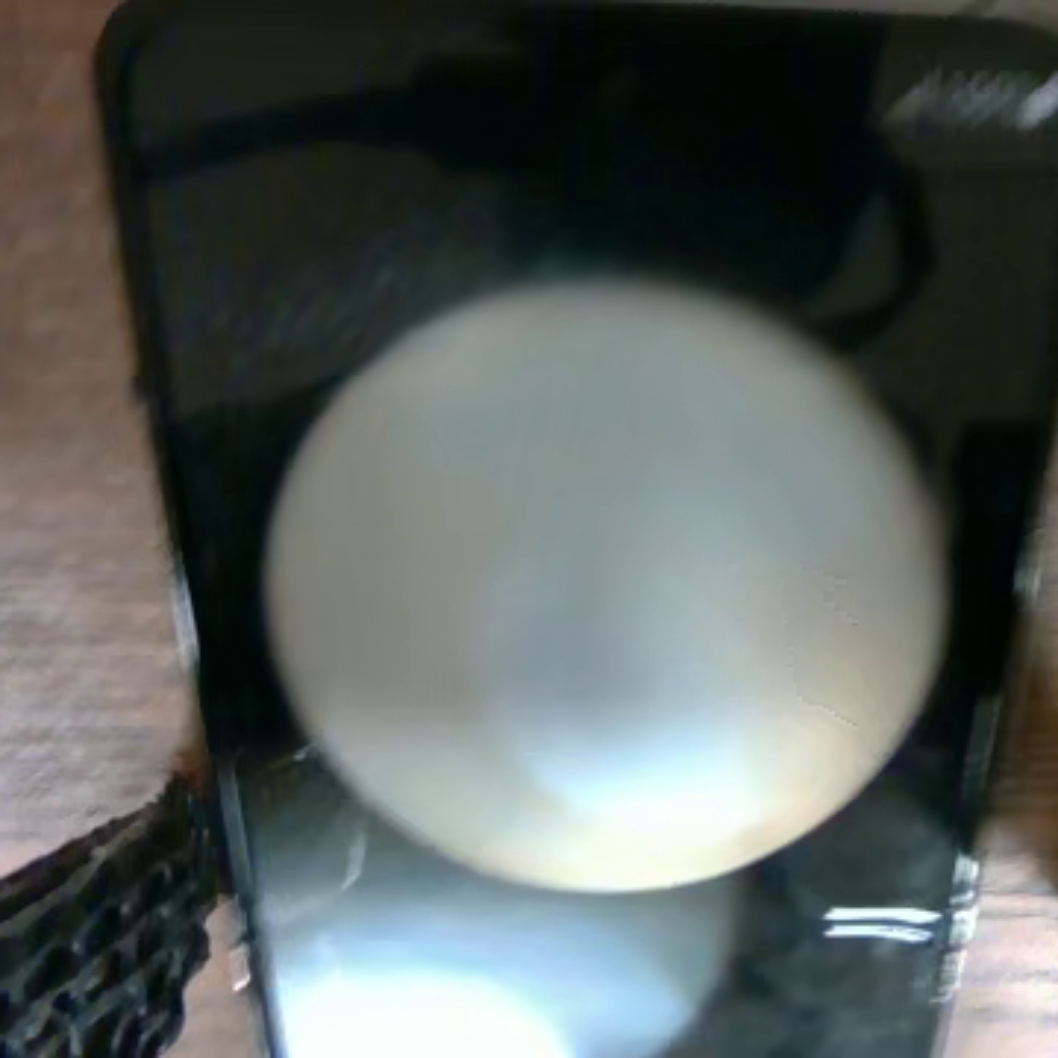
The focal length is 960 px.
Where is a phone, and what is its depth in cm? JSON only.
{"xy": [386, 160], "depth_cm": 7.2}
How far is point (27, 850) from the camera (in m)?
0.096
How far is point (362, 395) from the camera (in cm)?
7.8
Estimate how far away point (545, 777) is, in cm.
8.9
